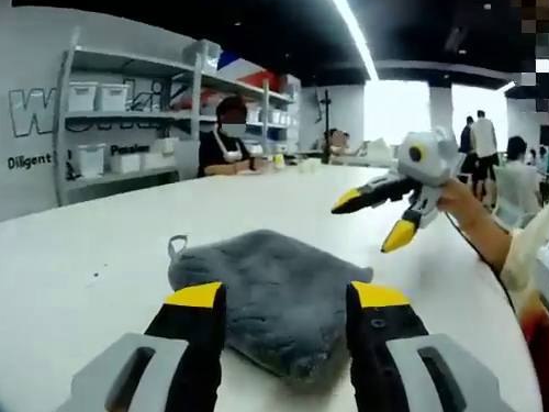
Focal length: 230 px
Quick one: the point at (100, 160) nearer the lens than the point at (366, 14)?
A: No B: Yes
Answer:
B
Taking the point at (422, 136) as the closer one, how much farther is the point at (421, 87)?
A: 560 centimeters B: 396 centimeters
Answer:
B
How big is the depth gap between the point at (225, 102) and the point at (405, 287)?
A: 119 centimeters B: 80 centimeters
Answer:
A
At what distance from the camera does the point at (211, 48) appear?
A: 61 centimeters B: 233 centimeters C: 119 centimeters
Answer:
B
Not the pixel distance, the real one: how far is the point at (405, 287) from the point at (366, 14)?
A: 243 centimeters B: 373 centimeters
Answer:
B
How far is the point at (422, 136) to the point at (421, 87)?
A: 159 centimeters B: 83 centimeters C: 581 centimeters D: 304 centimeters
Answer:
C
